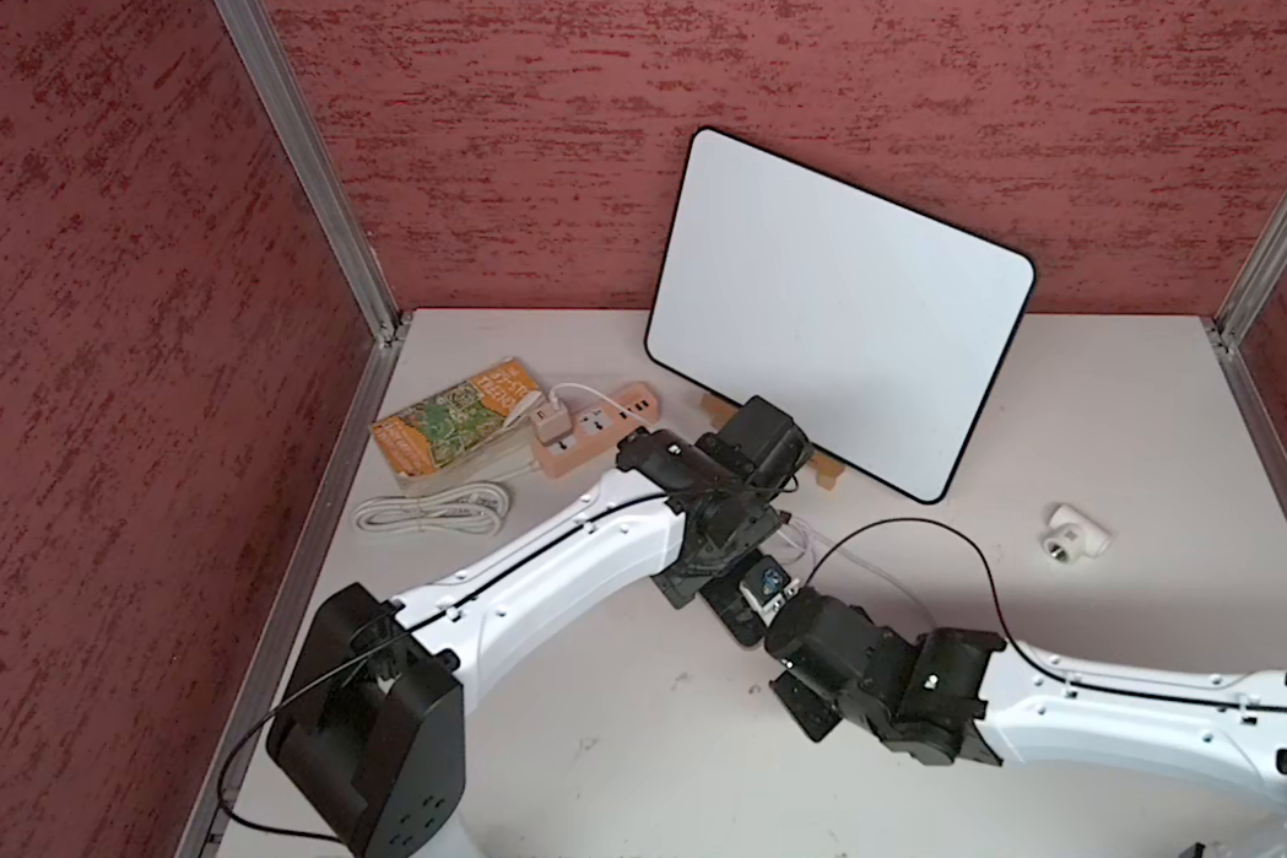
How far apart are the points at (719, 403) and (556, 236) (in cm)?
32.6
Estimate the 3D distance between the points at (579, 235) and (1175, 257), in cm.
79.5
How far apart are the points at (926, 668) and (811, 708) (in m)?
0.167
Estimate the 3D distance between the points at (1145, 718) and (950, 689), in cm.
12.4
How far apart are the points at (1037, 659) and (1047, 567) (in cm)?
46.0
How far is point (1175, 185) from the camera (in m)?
1.108
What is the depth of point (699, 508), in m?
0.583
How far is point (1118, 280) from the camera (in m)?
1.218
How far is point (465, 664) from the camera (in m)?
0.454
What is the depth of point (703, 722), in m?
0.883
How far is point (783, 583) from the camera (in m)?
0.721
